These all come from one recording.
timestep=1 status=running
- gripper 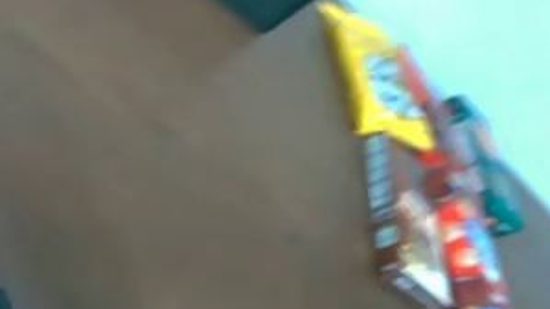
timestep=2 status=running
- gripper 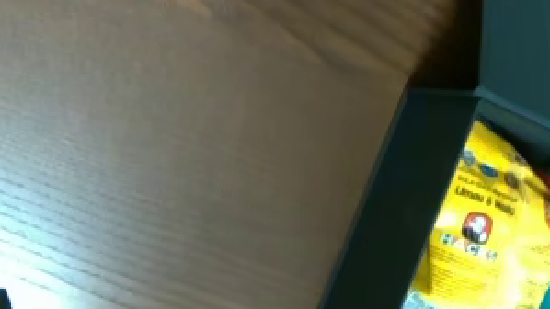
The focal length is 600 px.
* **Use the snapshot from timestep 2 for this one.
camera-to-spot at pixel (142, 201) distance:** 36 cm
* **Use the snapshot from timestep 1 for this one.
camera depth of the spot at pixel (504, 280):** 70 cm
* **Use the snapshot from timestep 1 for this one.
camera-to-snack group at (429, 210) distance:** 54 cm
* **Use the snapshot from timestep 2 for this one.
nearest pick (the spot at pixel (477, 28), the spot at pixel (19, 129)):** the spot at pixel (19, 129)
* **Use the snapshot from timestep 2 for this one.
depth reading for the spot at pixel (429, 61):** 39 cm
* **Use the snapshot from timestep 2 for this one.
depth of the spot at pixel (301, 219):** 38 cm
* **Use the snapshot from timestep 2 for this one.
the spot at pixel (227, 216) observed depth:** 37 cm
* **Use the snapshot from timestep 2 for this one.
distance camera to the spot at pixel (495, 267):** 34 cm
